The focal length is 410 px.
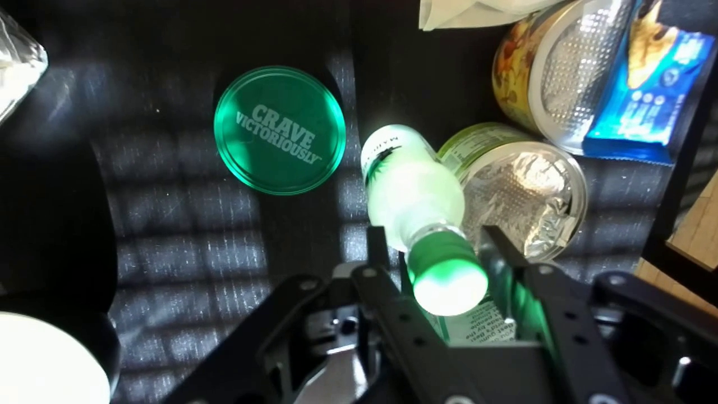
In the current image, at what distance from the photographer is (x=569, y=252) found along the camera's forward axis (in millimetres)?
333

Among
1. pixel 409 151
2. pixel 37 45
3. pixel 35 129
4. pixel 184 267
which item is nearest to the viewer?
pixel 409 151

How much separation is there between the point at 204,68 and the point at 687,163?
2.285ft

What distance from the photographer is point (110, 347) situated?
0.961ft

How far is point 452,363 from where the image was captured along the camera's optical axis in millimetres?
79

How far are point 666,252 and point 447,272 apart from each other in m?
0.715

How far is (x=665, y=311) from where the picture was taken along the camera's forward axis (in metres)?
0.104

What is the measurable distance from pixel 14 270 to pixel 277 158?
229mm

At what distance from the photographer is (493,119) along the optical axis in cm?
28.4

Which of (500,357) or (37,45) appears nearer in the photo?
(500,357)

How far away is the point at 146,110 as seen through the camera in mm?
275

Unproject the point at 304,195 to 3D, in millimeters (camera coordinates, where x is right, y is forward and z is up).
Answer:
(-43, 304, 7)

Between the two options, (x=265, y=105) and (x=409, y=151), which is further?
(x=265, y=105)

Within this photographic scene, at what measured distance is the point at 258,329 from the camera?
99mm

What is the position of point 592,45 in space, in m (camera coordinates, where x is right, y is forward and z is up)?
(0.116, 0.209, 0.081)

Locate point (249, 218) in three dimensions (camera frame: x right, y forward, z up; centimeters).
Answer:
(-8.5, 31.1, -1.1)

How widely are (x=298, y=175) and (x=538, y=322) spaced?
0.699 feet

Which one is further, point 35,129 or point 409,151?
point 35,129

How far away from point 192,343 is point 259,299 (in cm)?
7.5

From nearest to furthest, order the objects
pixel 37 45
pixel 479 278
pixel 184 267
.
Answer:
1. pixel 479 278
2. pixel 37 45
3. pixel 184 267

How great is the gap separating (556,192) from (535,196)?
0.040ft

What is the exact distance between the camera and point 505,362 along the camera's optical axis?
0.297 ft

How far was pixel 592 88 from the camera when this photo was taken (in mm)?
217
